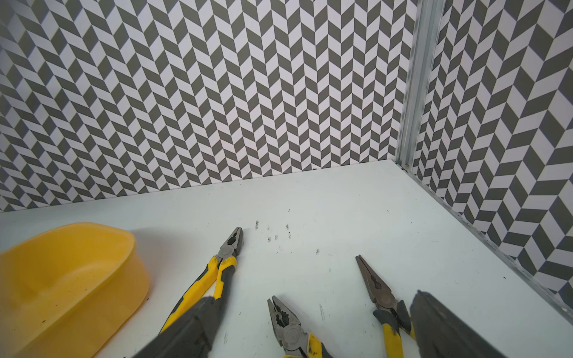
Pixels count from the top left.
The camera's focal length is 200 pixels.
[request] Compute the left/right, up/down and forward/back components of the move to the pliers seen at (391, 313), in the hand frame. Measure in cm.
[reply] 8.7 centimeters to the right, 10.4 centimeters down, 6.1 centimeters forward
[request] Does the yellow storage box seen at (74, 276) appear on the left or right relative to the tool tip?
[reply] left
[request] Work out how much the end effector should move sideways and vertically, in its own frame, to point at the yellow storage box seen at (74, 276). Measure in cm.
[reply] 31.4 centimeters to the left, 14.3 centimeters down
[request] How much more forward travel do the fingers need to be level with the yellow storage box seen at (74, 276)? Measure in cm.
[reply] roughly 13.1 centimeters
